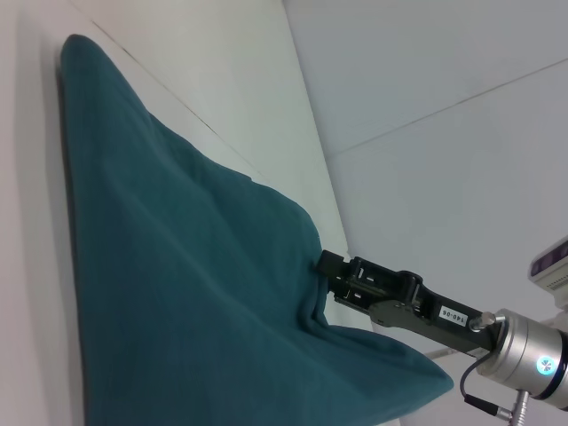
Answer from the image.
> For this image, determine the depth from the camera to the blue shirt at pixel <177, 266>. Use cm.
27.5 cm.
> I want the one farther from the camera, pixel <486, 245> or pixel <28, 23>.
Pixel <486, 245>.
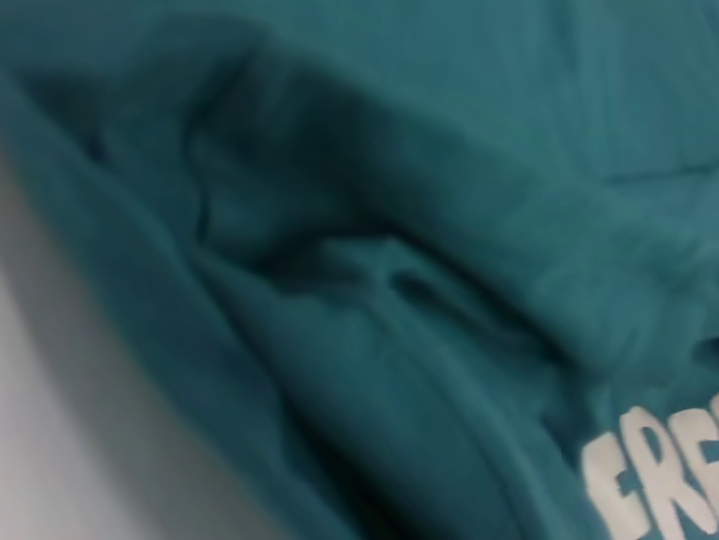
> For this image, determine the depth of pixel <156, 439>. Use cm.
20.6 cm.
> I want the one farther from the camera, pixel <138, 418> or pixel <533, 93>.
Pixel <533, 93>.
